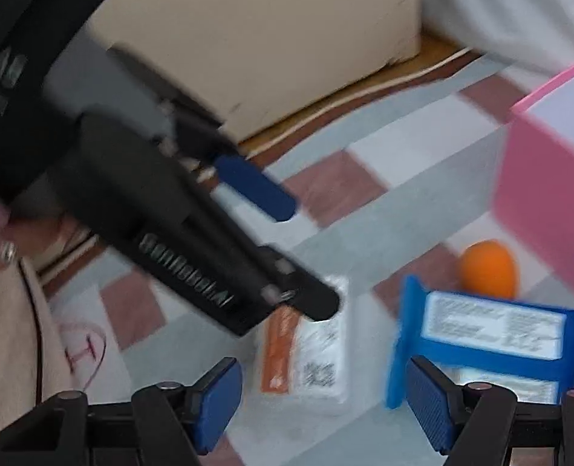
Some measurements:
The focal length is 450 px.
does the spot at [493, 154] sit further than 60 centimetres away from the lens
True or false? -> false
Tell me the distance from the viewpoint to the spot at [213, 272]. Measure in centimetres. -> Looks like 13.5 centimetres.
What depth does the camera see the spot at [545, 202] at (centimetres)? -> Depth: 26.1 centimetres.
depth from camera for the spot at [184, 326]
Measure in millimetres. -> Roughly 323 millimetres from the viewpoint.
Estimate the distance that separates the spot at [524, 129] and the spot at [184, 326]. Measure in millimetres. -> Roughly 270 millimetres in a straight line.
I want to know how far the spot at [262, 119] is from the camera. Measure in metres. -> 0.424 metres.
